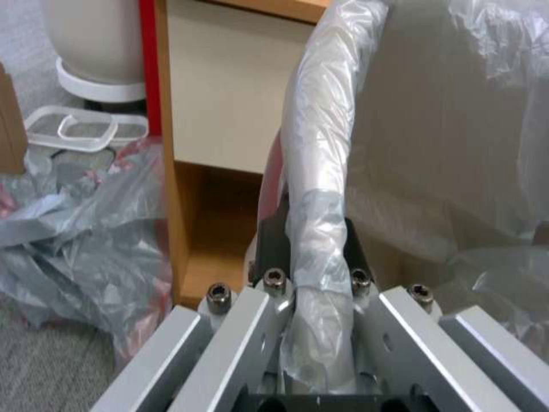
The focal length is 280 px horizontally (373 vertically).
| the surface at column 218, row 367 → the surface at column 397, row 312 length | 51 mm |
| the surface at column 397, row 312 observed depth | 80 mm |
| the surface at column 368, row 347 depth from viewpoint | 94 mm |
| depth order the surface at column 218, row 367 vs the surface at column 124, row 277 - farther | the surface at column 124, row 277 |
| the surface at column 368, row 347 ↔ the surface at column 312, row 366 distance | 21 mm |
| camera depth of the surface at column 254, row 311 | 83 mm |
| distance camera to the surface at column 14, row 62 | 1055 mm |
